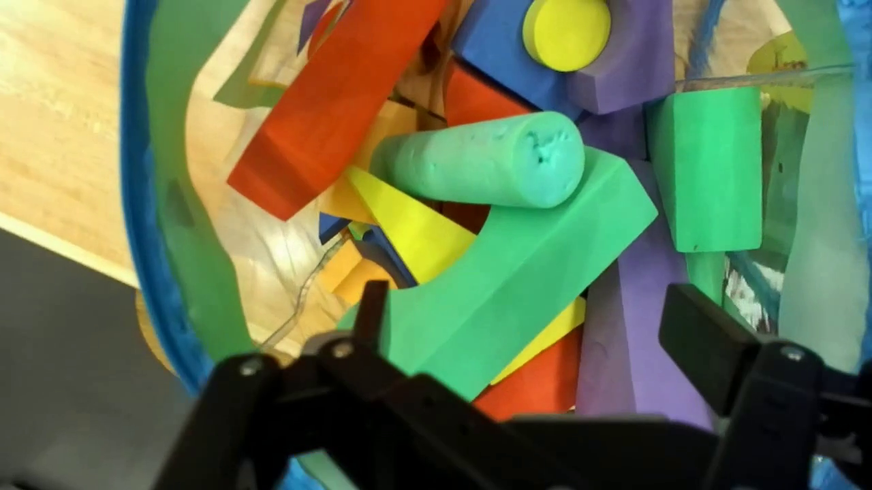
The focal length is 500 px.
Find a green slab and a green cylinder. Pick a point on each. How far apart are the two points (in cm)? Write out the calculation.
Green slab: at (467, 318), depth ≈ 20.8 cm
Green cylinder: at (504, 162), depth ≈ 19.2 cm
Offset across the image ≈ 6.4 cm
Depth offset = 20.8 - 19.2 = 1.6 cm
Total distance = √(offset across the image² + depth offset²) = √(6.4² + 1.6²) = 6.6 cm
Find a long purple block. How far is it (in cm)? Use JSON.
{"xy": [634, 382], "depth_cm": 23.3}
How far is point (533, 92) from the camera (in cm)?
26.7
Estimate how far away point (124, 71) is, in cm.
15.8
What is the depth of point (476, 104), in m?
0.268
